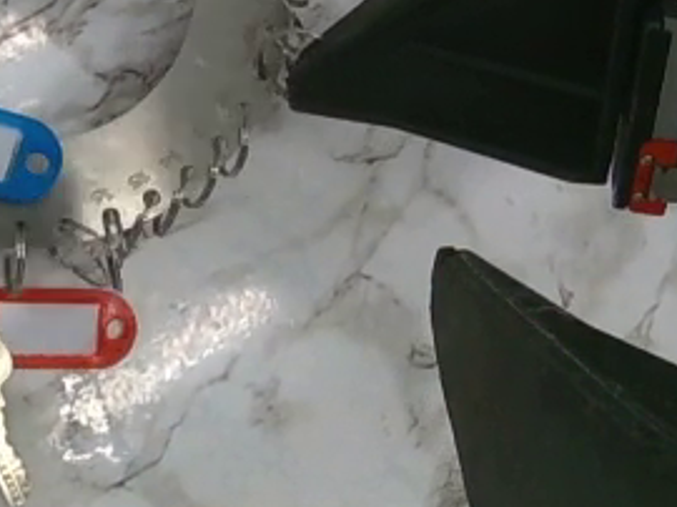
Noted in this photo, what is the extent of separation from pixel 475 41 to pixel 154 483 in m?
0.156

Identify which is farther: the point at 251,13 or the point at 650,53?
the point at 251,13

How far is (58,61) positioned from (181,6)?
44 mm

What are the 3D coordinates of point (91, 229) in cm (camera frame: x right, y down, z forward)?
(-6.5, -0.6, 25.3)

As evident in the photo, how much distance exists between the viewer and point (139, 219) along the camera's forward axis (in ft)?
0.842

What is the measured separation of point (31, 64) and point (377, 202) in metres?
0.125

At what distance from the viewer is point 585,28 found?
21.5 centimetres

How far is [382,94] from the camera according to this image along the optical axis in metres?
0.245

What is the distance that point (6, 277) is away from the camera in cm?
25.4

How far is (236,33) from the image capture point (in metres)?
0.262

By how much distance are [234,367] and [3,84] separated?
110mm

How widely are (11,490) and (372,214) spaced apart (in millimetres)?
144

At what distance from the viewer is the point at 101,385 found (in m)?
0.280

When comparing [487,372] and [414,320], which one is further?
[414,320]

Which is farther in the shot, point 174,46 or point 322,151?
point 322,151

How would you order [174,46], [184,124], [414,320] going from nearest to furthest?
[184,124] < [174,46] < [414,320]

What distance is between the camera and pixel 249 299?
1.006 feet

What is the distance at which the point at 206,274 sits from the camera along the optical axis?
0.980 ft

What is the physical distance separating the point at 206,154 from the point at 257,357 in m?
0.077

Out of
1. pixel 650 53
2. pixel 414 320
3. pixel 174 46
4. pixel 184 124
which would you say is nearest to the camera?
pixel 650 53

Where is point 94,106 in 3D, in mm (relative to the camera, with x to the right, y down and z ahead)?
(-72, -43, 279)

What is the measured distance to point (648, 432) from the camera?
8.6 cm

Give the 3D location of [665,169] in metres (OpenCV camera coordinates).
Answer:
(0.067, -0.018, 0.214)
